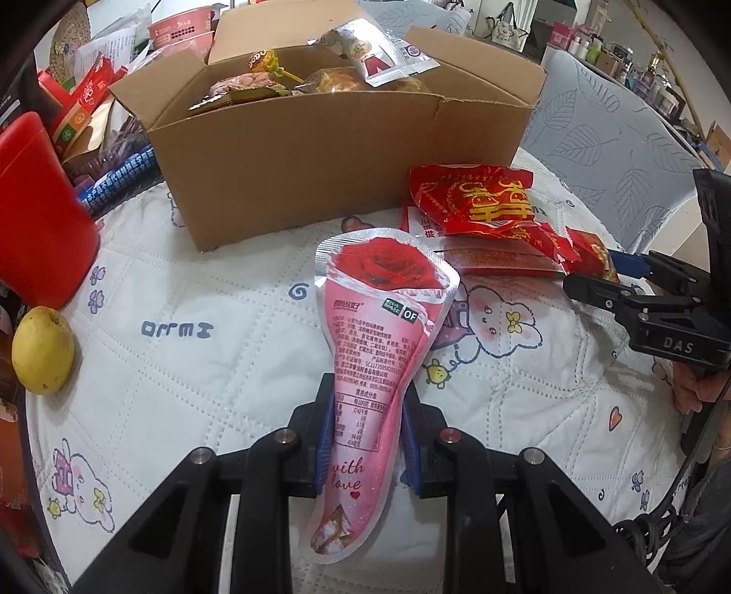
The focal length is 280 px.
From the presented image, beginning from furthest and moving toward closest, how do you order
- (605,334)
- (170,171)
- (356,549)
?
1. (605,334)
2. (170,171)
3. (356,549)

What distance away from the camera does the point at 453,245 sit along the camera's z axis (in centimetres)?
16.1

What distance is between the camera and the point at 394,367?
0.107 meters

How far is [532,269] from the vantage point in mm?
160

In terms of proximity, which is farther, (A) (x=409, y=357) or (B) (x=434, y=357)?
(B) (x=434, y=357)

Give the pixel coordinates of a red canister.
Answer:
(41, 215)

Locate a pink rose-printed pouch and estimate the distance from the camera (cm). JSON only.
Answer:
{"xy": [379, 320], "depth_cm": 11.6}

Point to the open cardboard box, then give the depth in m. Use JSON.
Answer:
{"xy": [320, 151], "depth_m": 0.122}

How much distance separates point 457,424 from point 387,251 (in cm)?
8.8

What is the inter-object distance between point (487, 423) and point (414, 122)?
0.153 meters

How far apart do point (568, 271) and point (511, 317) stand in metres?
0.069

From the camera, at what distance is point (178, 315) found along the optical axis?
0.432ft

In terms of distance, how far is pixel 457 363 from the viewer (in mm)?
131

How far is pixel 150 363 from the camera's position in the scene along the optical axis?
11.7 cm

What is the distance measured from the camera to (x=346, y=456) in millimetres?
92

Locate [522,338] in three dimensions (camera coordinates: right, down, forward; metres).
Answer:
(0.089, 0.016, 0.140)

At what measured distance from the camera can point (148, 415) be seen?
4.07 inches

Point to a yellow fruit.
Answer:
[44, 350]

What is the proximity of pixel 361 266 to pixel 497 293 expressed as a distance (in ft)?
0.277

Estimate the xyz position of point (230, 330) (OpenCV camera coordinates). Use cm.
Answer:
(-6.7, 1.0, 13.0)

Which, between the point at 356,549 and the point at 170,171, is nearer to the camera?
the point at 356,549
